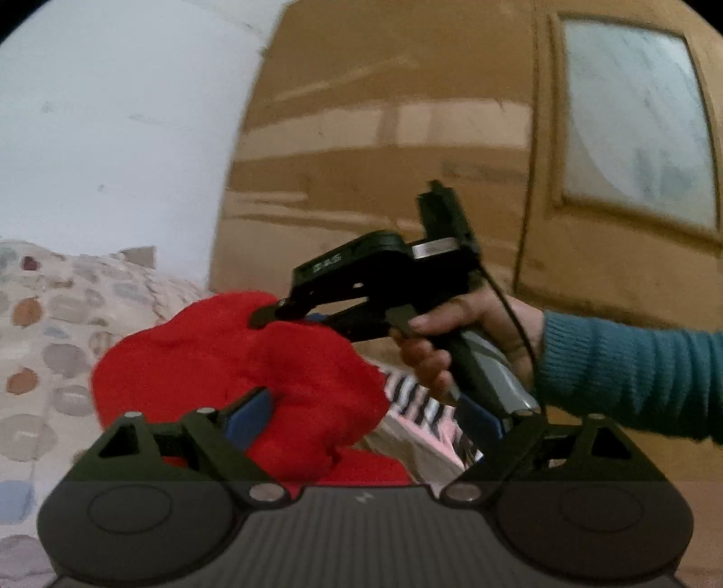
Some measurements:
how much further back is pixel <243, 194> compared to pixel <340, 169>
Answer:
Depth difference is 338 mm.
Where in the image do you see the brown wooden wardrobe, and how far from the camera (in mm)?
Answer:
<384, 136>, 906 mm
